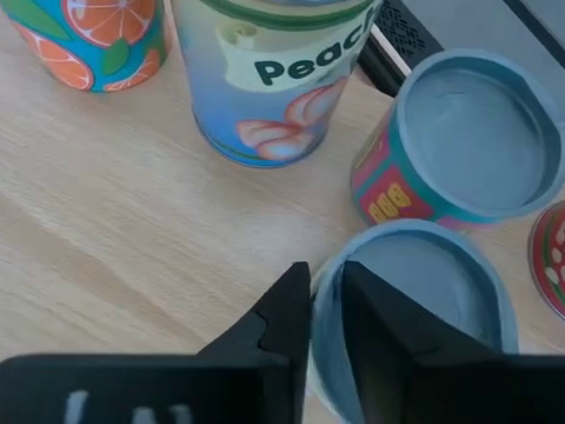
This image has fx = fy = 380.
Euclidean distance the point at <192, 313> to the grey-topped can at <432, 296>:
92 millimeters.
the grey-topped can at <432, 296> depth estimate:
116 millimeters.
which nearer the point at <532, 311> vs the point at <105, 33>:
The point at <105, 33>.
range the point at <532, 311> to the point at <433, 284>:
90 millimeters.
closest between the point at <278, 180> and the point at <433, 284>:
The point at <433, 284>.
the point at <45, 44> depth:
151 millimeters.
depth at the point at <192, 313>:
154 millimeters.
